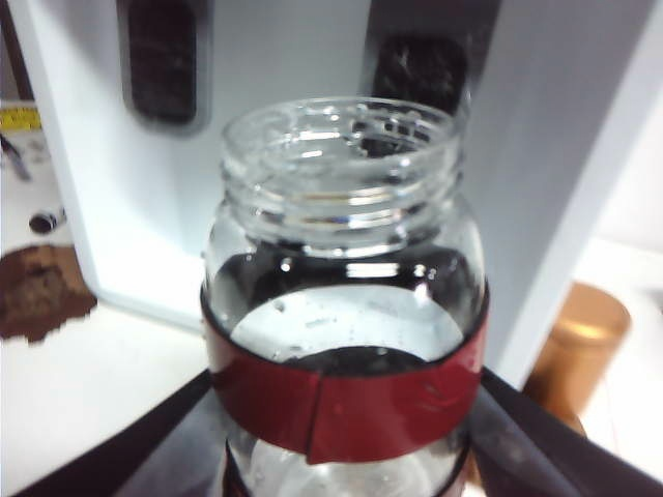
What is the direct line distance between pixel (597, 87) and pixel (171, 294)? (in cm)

25.8 cm.

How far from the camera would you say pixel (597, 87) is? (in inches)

6.2 in.

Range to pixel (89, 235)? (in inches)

11.3 in.

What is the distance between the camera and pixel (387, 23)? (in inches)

6.7 in.

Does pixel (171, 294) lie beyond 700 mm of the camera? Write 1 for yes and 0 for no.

0

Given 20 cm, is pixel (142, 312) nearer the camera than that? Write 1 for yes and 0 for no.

0

